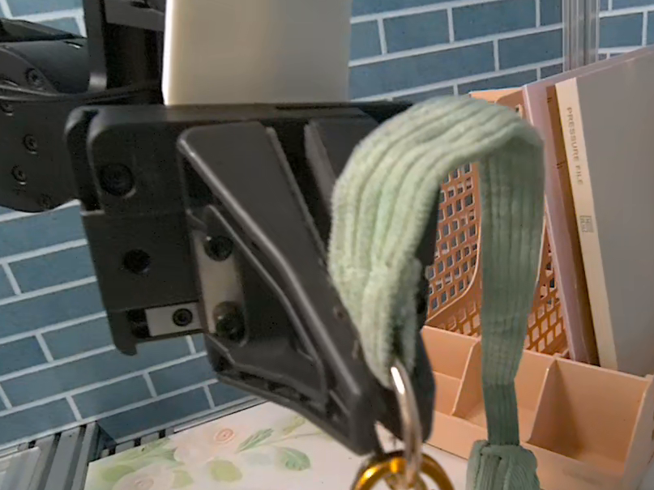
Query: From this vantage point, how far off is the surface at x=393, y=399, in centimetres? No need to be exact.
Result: 10
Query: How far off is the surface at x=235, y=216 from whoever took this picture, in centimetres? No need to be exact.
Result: 13
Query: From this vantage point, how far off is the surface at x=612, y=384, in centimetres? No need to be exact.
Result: 41
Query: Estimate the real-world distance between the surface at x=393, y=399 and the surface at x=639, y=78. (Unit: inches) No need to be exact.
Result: 18
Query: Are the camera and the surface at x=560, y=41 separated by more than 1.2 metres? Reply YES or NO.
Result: NO.
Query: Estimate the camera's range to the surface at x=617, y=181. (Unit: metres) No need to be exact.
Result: 0.42
